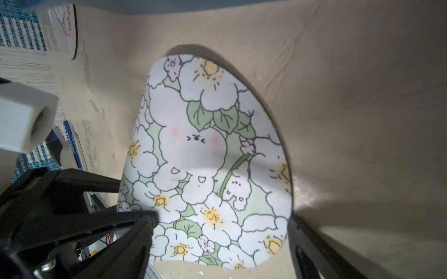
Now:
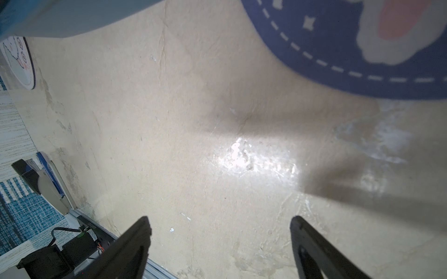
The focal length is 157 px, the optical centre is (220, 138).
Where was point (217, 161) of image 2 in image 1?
hidden
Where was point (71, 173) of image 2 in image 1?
[94, 155]
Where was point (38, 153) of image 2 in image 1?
[65, 122]
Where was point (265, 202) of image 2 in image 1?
out of view
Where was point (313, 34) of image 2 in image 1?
out of view
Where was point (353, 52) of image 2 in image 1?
out of view
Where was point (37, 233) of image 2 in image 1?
hidden
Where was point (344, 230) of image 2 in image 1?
out of view
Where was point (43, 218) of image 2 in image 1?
hidden
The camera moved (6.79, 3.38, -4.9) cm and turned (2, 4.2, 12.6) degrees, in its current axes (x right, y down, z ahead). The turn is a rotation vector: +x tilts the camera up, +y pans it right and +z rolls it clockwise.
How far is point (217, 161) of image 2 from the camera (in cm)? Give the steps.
Same point in image 1: hidden, so can't triangulate
Depth by eye ≈ 14.4 cm
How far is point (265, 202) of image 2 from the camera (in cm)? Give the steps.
Same point in image 1: out of view, so can't triangulate
Depth by eye ≈ 13.2 cm
